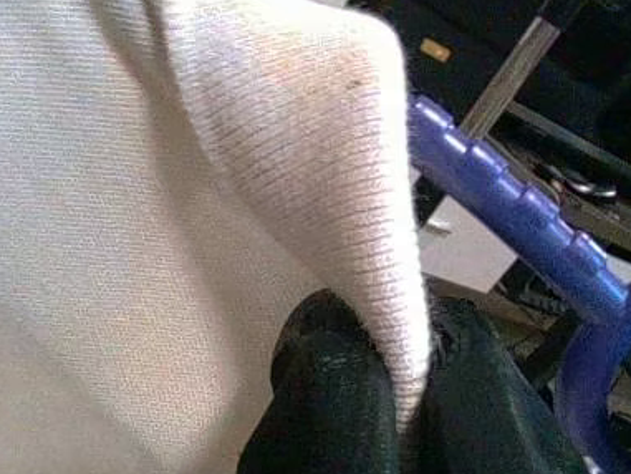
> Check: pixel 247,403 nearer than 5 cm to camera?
Nope.
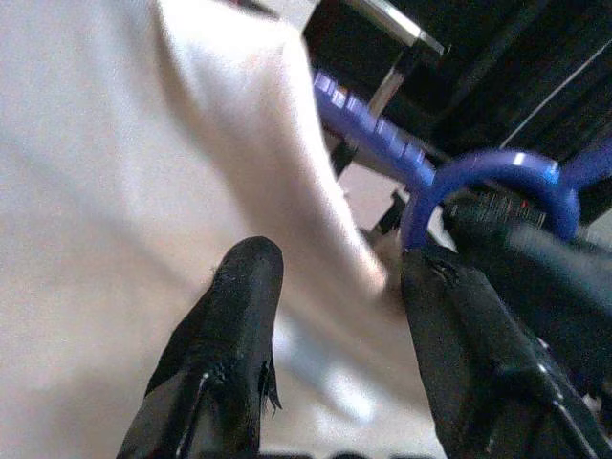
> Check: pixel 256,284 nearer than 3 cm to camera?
Nope.
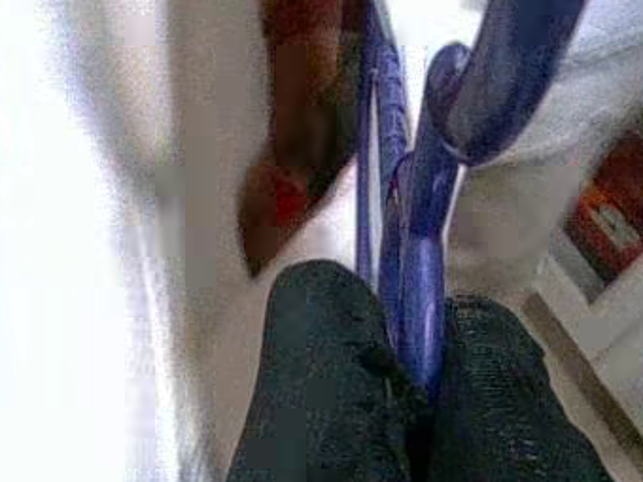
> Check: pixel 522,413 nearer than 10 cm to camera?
Yep.
